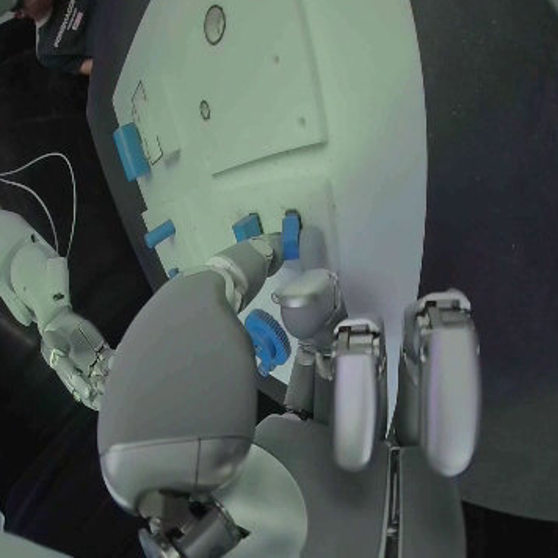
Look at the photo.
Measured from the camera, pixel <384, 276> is 4.8 in away.
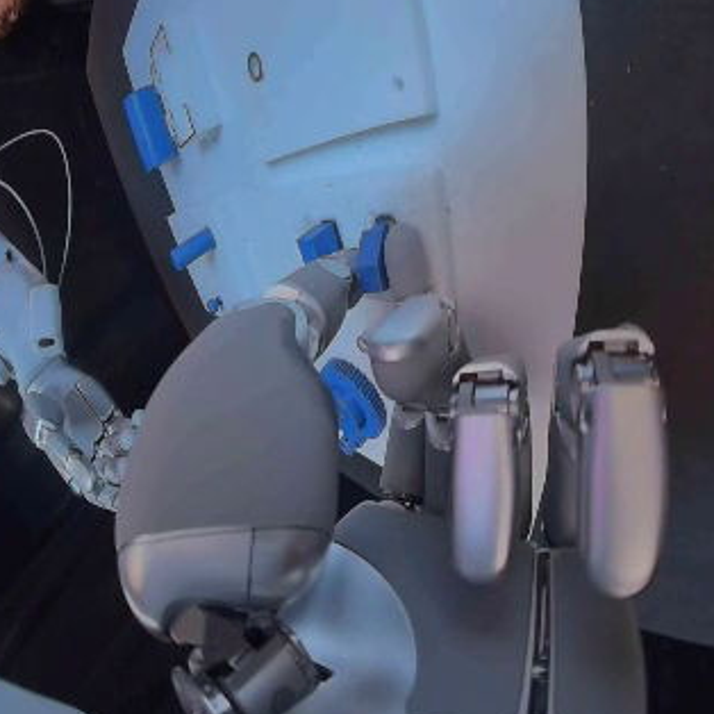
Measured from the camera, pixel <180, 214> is 10.7 in away.
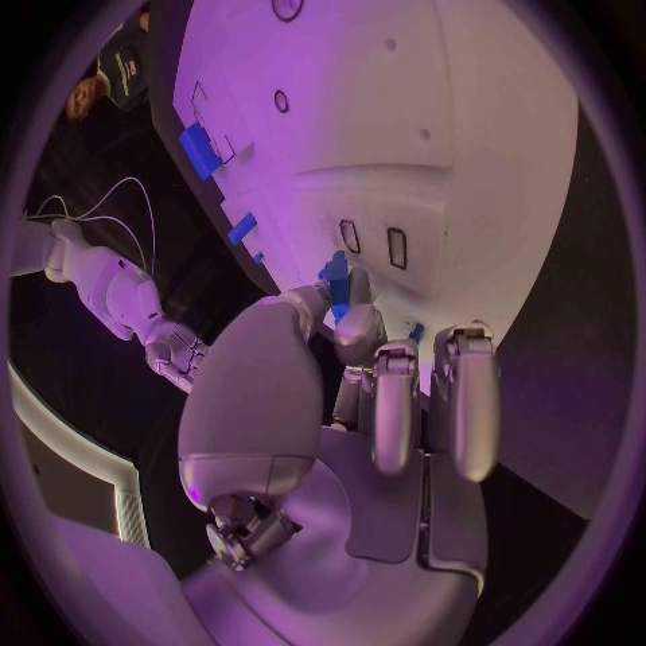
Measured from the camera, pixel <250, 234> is 9.8 in away.
